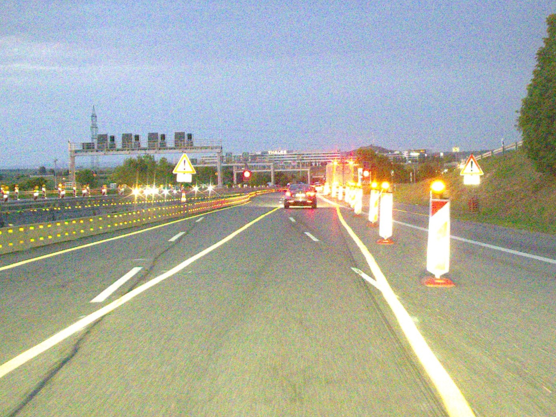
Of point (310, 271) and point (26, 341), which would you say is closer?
point (26, 341)

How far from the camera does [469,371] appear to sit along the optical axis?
36.5ft

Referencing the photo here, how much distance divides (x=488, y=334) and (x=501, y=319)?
1528mm

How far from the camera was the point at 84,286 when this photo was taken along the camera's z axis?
19.7 m

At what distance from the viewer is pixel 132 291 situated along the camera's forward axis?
61.5 ft

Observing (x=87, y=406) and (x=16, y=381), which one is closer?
(x=87, y=406)

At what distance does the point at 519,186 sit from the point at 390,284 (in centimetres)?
5947

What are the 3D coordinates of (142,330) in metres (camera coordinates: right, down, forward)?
(-1.37, 1.22, 13.98)

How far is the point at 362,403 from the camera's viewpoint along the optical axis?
950 centimetres

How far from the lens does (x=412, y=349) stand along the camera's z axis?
41.0ft

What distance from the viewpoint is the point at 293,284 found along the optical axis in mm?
19941

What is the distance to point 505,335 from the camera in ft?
44.6

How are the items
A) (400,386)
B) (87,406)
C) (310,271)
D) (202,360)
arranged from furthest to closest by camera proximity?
(310,271) → (202,360) → (400,386) → (87,406)

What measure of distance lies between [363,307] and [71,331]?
164 inches

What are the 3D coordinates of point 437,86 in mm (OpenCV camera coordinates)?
(2340, -1776, 20314)

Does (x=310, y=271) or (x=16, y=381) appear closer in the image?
(x=16, y=381)

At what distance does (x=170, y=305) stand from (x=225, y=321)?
1870 mm

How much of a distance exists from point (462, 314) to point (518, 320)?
0.78 m

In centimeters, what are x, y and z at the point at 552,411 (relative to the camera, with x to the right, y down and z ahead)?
(182, 133, 918)

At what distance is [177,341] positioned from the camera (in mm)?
13129

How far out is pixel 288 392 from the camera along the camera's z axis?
32.4 ft

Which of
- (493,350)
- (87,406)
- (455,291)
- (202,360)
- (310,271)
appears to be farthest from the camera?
(310,271)

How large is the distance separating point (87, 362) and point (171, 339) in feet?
5.72
